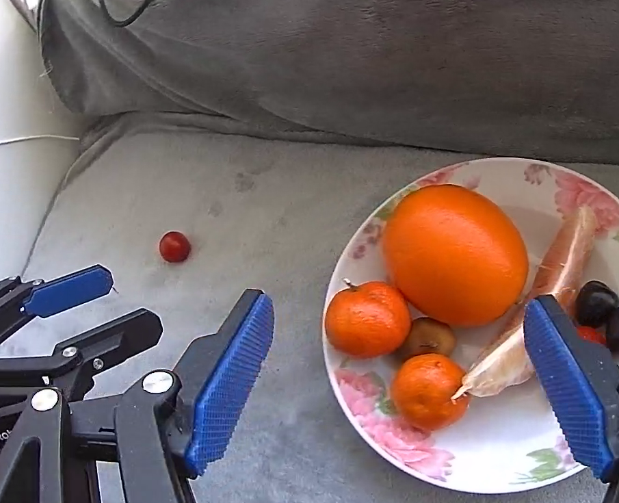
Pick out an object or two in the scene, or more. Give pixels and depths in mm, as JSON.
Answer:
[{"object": "small brown fruit", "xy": [429, 337], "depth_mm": 199}, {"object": "peeled citrus segment", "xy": [563, 264], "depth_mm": 172}, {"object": "red cherry tomato", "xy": [174, 246], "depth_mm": 321}, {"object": "floral plate", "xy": [536, 469], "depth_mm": 152}]

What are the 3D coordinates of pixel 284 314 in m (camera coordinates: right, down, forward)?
(-0.017, 0.041, 0.272)

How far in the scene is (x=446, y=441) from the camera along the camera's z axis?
0.183m

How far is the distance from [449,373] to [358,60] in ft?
0.556

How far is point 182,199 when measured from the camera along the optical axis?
0.361 metres

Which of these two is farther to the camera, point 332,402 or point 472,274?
point 332,402

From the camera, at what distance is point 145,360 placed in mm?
305

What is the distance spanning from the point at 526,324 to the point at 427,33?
15.1 centimetres

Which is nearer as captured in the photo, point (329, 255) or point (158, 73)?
point (329, 255)

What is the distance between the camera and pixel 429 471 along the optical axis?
6.72 inches

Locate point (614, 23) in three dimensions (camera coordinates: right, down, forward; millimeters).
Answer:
(135, -101, 132)

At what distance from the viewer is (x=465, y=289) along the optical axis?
179mm

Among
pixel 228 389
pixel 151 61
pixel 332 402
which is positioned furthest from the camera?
pixel 151 61

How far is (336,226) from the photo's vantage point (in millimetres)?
283

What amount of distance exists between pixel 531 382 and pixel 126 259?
0.334 m

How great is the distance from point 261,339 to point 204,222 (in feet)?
0.794

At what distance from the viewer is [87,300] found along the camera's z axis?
23.3 cm

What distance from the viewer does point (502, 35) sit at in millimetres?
170
